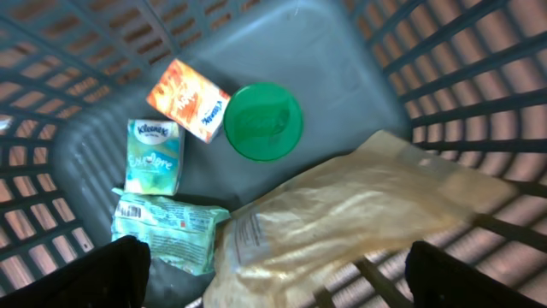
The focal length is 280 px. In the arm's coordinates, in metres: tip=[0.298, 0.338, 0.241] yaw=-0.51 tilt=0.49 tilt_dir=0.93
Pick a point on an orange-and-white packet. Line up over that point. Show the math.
Orange-and-white packet: pixel (186, 97)
Spot straight below the gripper: (259, 191)
Error right in the picture: about -0.076 m
Error up in the picture: about 0.096 m
Picture right, in the arm's axes = (cos(yaw), sin(yaw)) = (cos(-0.51), sin(-0.51)) = (0.873, -0.488)
Picture up, in the arm's axes = (-sin(yaw), cos(yaw)) = (0.488, 0.873)
Move = error right * picture right + error up * picture up = -0.076 * (0.873, -0.488) + 0.096 * (0.488, 0.873) = (-0.020, 0.121) m
Goal = tip + move = (0.298, 0.338) + (-0.020, 0.121) = (0.278, 0.459) m
Distance to move = sqrt((-0.020)^2 + 0.121^2) = 0.123 m
Lined up to begin with (within 0.02 m)? 0.123 >= 0.02, so no
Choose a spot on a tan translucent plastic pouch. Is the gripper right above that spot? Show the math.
Tan translucent plastic pouch: pixel (386, 195)
Spot straight below the gripper: (259, 191)
Error right in the picture: about 0.094 m
Error up in the picture: about 0.008 m
Picture right, in the arm's axes = (cos(yaw), sin(yaw)) = (cos(-0.51), sin(-0.51)) = (0.873, -0.488)
Picture up, in the arm's axes = (-sin(yaw), cos(yaw)) = (0.488, 0.873)
Move = error right * picture right + error up * picture up = 0.094 * (0.873, -0.488) + 0.008 * (0.488, 0.873) = (0.086, -0.039) m
Goal = tip + move = (0.298, 0.338) + (0.086, -0.039) = (0.384, 0.299) m
Distance to move = sqrt(0.086^2 + (-0.039)^2) = 0.094 m
Lined up (within 0.02 m)? 0.094 >= 0.02, so no
